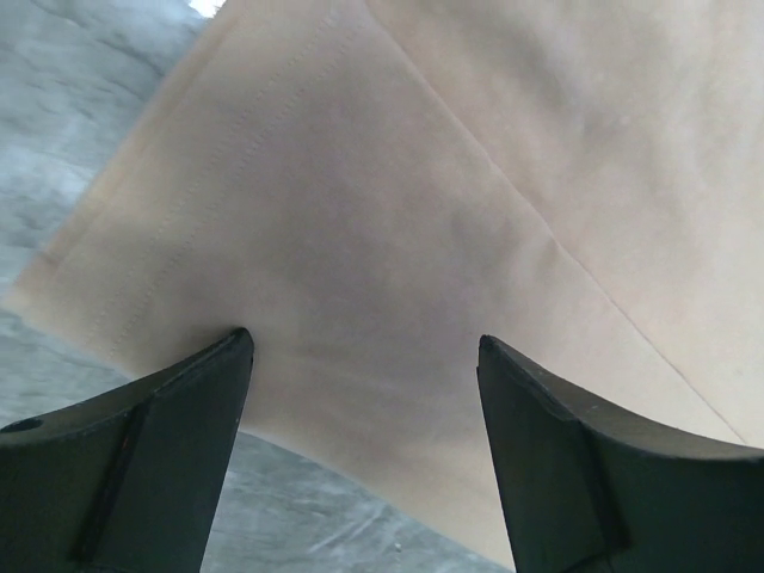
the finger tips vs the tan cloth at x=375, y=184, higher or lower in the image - Lower.
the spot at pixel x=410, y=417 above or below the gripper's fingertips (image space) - Below.
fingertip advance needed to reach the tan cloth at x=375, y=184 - 0.033 m.
